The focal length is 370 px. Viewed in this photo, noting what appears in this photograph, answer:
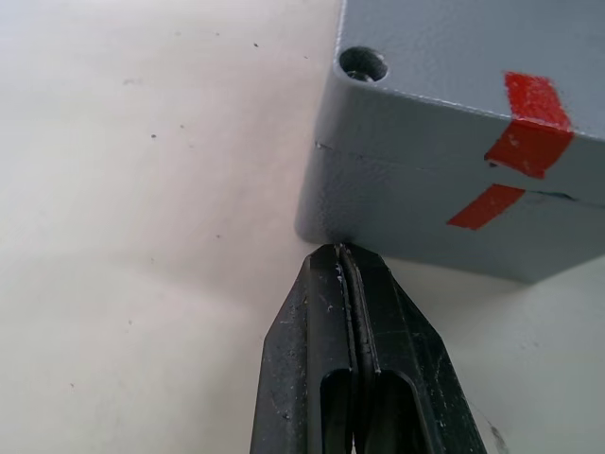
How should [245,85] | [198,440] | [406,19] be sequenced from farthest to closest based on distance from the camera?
[245,85], [198,440], [406,19]

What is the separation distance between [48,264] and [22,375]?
0.027m

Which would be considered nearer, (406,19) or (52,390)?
(406,19)

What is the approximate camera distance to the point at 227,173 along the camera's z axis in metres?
0.113

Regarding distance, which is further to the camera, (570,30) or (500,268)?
(500,268)

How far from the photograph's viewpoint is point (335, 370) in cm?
5.6

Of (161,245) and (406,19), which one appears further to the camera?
(161,245)

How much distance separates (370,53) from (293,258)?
0.059 metres

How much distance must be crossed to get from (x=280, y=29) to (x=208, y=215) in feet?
0.281

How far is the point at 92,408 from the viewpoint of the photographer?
0.084 m

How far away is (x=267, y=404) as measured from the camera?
0.055 m

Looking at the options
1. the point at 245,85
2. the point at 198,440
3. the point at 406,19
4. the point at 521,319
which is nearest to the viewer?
the point at 406,19

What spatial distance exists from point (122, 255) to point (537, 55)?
10.3 centimetres

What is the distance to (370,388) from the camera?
5.8 centimetres

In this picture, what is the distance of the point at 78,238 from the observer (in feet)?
0.329

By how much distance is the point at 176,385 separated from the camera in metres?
0.087

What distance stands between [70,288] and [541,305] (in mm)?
129

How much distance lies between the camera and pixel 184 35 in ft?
0.455

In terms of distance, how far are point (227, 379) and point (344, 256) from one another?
41 mm

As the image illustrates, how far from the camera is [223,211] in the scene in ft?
0.352

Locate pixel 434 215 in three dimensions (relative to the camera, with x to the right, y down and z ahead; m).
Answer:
(0.027, -0.002, 0.077)

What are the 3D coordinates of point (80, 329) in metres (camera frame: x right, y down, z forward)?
(-0.055, 0.026, 0.091)

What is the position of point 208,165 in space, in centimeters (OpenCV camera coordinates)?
(-2.9, -1.8, 11.3)
